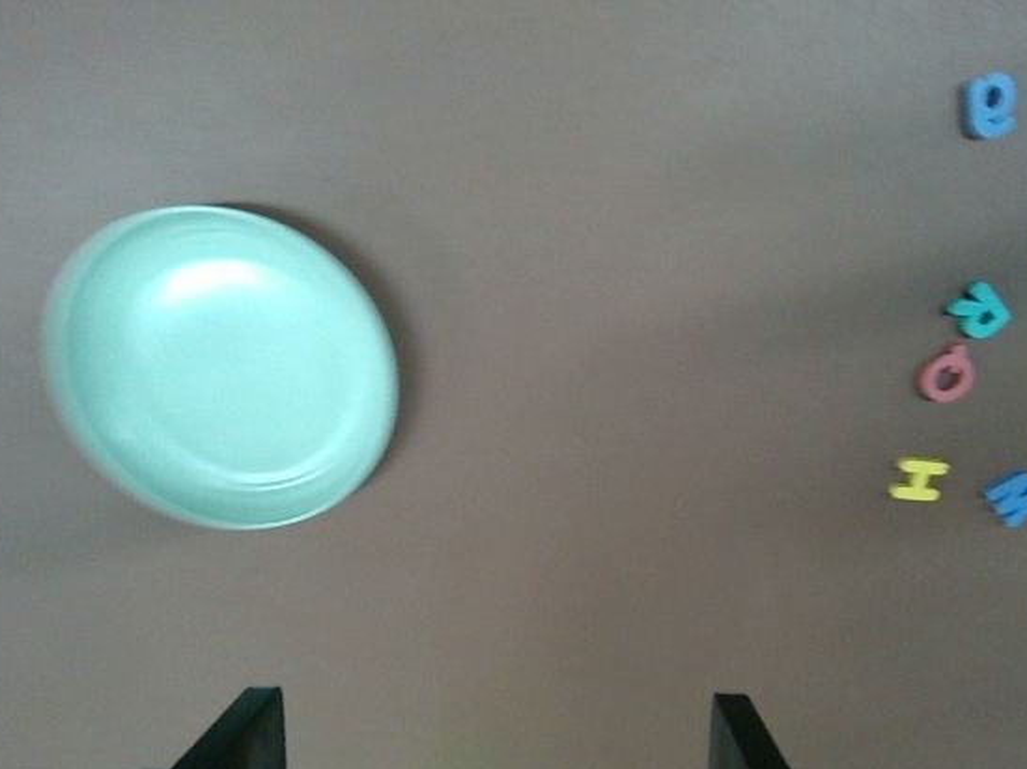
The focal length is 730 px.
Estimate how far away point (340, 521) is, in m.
0.500
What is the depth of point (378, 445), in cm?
45.1
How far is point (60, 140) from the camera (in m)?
0.401
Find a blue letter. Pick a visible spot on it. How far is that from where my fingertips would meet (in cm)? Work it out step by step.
Where the fingertips would meet: pixel (500, 729), depth ≈ 16.4 cm
Blue letter: pixel (990, 97), depth ≈ 41.5 cm
Forward = object depth - fingertip depth = 41.5 - 16.4 = 25.1 cm
Right of the fingertips ≈ 26.8 cm
Down from the fingertips ≈ -27.0 cm
Distance = √(forward² + right² + down²) = √(25.1² + 26.8² + (-27.0)²) = 45.6 cm
